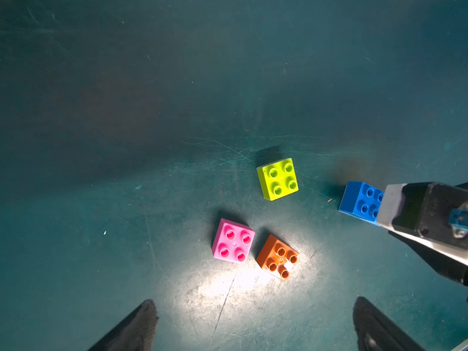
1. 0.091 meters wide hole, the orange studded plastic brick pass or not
yes
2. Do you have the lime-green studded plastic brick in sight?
yes
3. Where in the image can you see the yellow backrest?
I can't see the yellow backrest here.
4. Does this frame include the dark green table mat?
yes
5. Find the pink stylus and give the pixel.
I'd need a view that shows the pink stylus, and this one doesn't.
